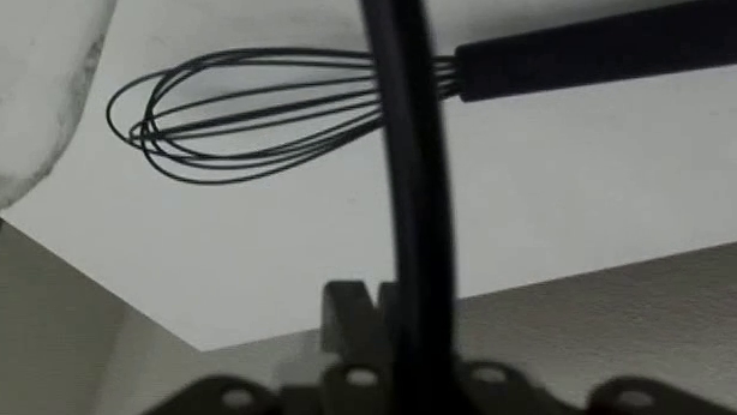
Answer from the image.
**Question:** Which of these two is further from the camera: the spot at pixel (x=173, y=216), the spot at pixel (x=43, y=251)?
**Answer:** Of the spot at pixel (x=173, y=216) and the spot at pixel (x=43, y=251), the one with the larger depth is the spot at pixel (x=43, y=251).

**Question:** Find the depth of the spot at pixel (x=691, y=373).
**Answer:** Measured from the camera, the spot at pixel (x=691, y=373) is 64.8 centimetres away.

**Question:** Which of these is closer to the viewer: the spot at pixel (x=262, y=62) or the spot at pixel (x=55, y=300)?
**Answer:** In the depth comparison of the spot at pixel (x=262, y=62) and the spot at pixel (x=55, y=300), the closer one is the spot at pixel (x=262, y=62).

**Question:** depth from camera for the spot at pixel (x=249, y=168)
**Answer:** The spot at pixel (x=249, y=168) appears at a camera distance of 42.8 centimetres.

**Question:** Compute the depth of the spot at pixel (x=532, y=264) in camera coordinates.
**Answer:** In camera coordinates, the spot at pixel (x=532, y=264) has a depth of 46.7 centimetres.

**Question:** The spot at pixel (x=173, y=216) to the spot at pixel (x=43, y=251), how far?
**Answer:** Measured point to point, the spot at pixel (x=173, y=216) and the spot at pixel (x=43, y=251) are 62.1 centimetres apart.

